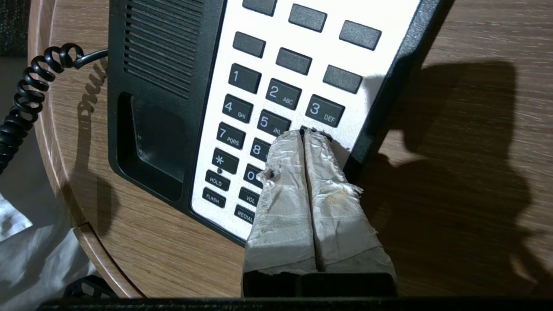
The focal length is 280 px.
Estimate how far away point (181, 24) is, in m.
0.131
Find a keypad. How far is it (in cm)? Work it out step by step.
Location: (283, 93)
Edges: (268, 88), (298, 100)
Apparent size = sqrt((298 - 268)**2 + (100 - 88)**2) = 32 px
Real size ~ 1.5 cm
Depth = focal length * real size / apparent size = 280 * 1.5 / 32 = 13.1 cm
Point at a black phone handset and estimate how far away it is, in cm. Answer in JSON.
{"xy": [16, 126], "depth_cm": 19.6}
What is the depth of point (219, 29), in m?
0.126
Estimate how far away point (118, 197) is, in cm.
23.0
